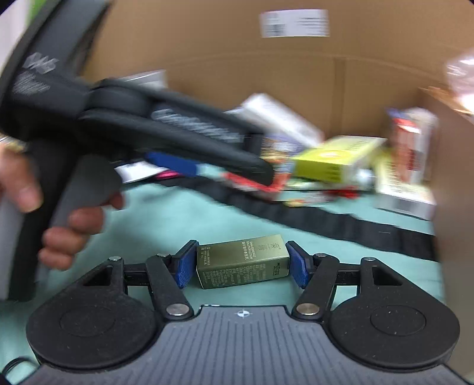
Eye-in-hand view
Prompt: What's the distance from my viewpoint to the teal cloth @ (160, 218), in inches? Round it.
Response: It's 8 inches away.

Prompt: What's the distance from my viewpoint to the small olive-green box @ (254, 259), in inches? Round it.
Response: It's 5 inches away.

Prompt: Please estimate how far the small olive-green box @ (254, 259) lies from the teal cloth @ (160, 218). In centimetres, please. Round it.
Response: approx 12 centimetres

